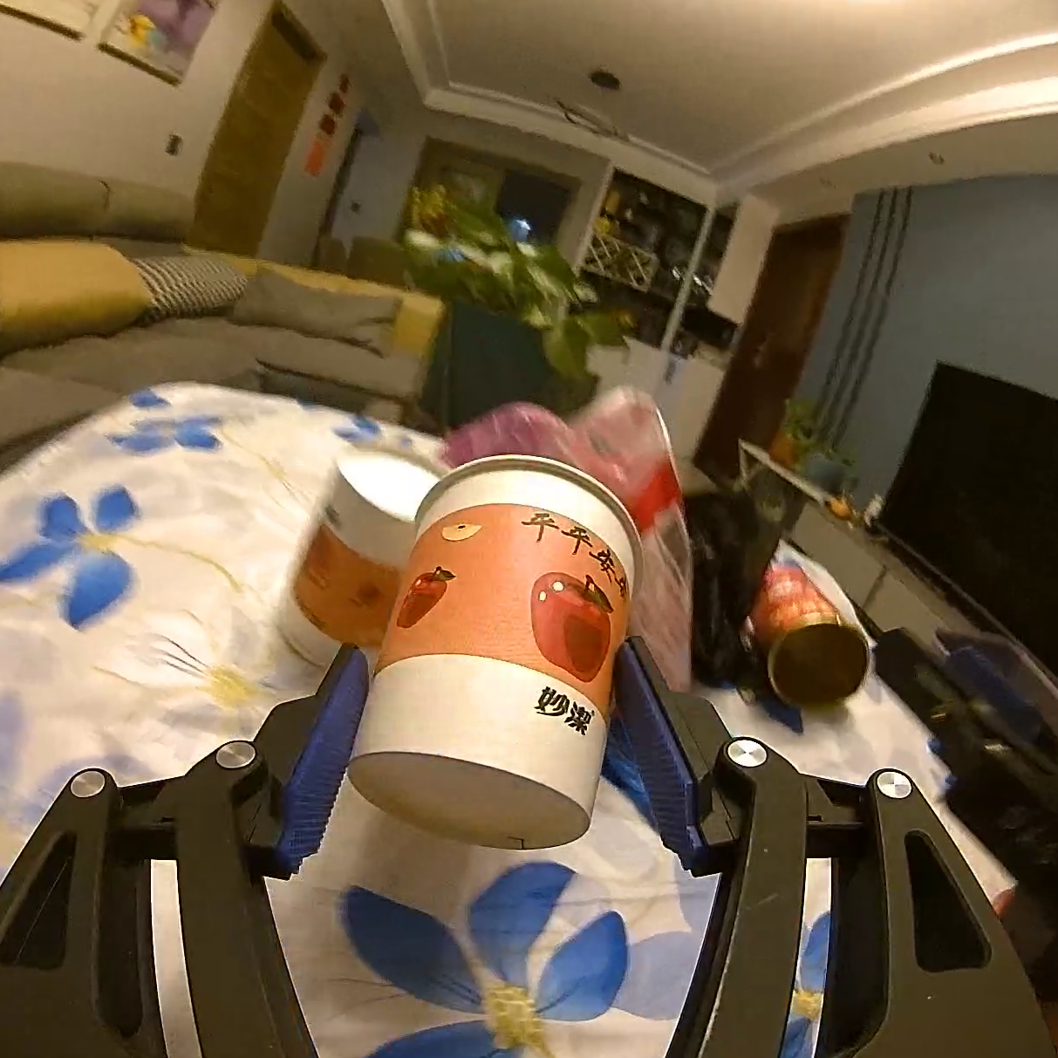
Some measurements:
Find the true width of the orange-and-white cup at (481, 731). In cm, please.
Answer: About 4.8 centimeters across.
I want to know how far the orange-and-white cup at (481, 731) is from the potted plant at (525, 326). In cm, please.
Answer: About 54.6 centimeters, straight-line.
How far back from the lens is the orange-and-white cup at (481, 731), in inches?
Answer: The orange-and-white cup at (481, 731) sits about 3.4 inches away.
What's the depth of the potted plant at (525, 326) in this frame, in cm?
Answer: Roughly 56.7 centimeters.
